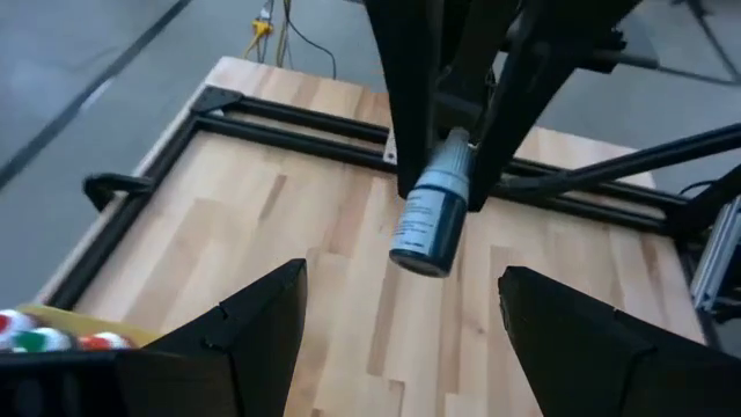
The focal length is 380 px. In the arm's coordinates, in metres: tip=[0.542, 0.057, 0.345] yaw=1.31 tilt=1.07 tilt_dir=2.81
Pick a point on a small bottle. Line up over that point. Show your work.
Small bottle: at (44, 339)
Where the gripper would land: (408, 277)
Gap right in the image ≈ -0.238 m
Gap up in the image ≈ 0.054 m (measured parallel to the ground, though from here the point appears below the landing spot)
Image right, in the arm's axes = (cos(yaw), sin(yaw)) = (cos(1.31), sin(1.31)) = (0.258, 0.966)
Image up, in the arm's axes = (-sin(yaw), cos(yaw)) = (-0.966, 0.258)
Move = gap right × image right + gap up × image up = -0.238 × (0.258, 0.966) + 0.054 × (-0.966, 0.258) = (-0.114, -0.216) m
Target = tip + move = (0.542, 0.057) + (-0.114, -0.216) = (0.428, -0.159) m
Distance to move = √((-0.114)² + (-0.216)²) = 0.244 m
Lined up already (within 0.02 m)? 0.244 ≥ 0.02, so no
